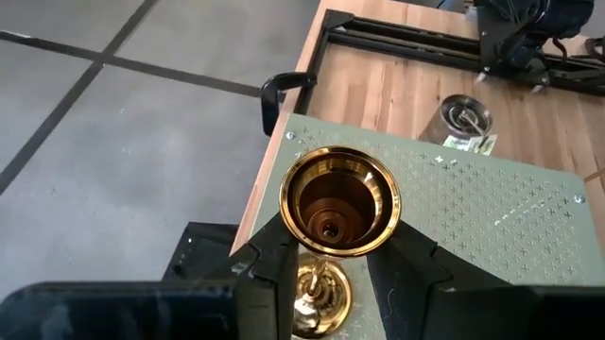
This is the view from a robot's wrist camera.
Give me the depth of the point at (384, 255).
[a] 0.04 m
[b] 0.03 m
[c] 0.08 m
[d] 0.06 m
c
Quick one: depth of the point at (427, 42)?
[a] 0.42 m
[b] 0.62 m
b
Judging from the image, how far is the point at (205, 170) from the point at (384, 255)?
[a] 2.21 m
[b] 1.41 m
b
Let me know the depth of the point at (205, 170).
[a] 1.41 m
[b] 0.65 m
a
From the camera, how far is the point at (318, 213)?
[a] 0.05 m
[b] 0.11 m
b
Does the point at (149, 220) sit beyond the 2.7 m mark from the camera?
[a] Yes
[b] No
b
